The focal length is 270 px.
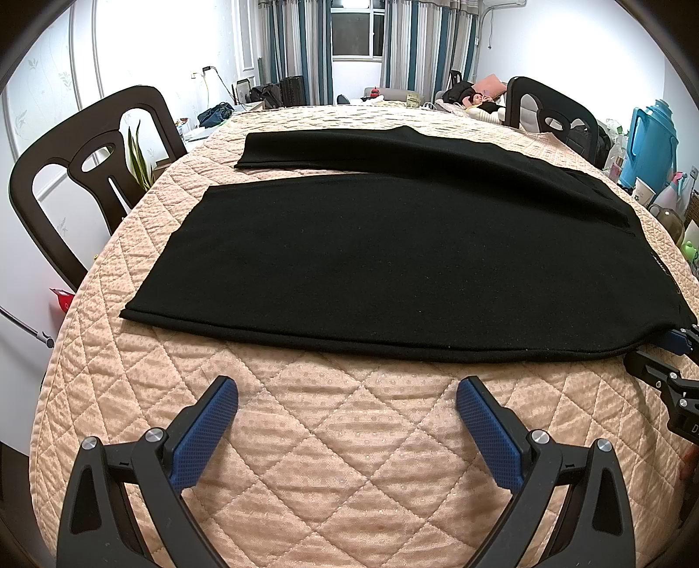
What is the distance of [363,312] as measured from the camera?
149mm

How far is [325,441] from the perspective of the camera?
11.1 centimetres

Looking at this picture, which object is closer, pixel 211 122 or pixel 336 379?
pixel 336 379

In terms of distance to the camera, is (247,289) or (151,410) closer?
(151,410)

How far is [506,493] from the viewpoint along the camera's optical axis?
3.46 inches

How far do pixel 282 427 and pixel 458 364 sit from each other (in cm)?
9.7

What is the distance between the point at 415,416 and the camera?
4.64 inches

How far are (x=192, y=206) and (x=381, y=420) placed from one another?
268 millimetres

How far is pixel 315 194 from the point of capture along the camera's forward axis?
0.736 ft

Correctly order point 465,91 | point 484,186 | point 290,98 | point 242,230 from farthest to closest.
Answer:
point 290,98
point 465,91
point 484,186
point 242,230

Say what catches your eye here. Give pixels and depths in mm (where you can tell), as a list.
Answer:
- blue thermos (653, 140)
- quilted peach cover (328, 458): 106 mm

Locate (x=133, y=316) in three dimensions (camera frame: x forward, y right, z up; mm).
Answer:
(147, -150, -11)

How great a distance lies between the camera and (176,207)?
0.242m

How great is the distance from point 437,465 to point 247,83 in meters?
3.867

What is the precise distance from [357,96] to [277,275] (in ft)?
14.182

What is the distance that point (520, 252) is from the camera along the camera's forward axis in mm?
177

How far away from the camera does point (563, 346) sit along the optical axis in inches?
5.08

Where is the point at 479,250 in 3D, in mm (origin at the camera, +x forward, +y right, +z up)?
(177, 98, 37)
